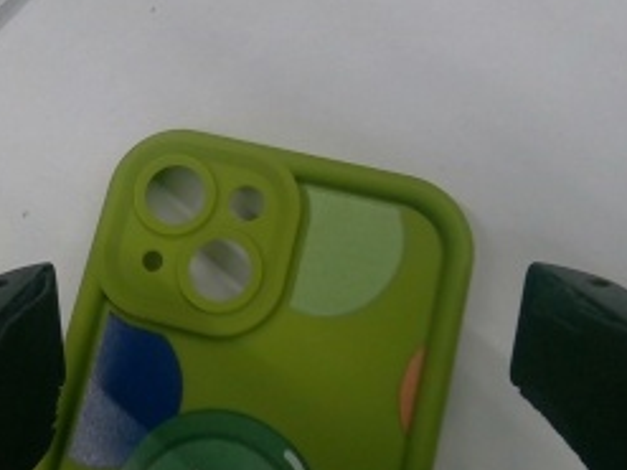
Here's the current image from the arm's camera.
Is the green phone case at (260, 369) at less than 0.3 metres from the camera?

yes

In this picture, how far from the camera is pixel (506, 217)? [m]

0.128 metres

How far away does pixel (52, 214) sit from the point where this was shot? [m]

0.124 metres

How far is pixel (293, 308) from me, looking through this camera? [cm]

11.2 centimetres

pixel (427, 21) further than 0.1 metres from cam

yes

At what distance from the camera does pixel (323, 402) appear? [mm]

109 millimetres

